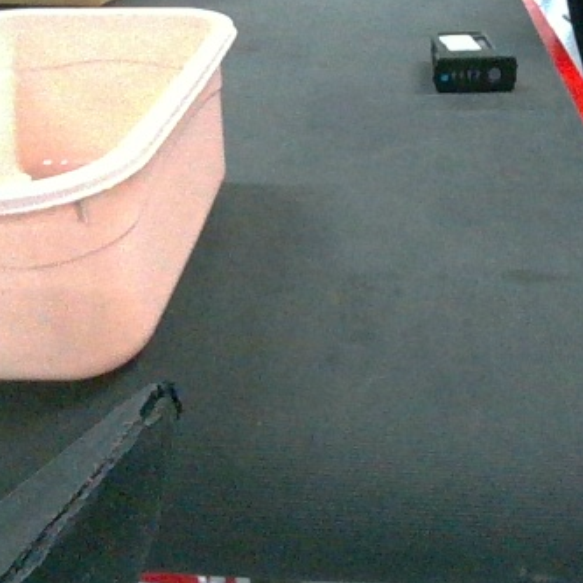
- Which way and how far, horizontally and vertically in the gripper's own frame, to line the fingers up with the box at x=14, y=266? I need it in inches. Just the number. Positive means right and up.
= -7.8, -4.4
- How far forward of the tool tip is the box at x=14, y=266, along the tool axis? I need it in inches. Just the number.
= 8.4
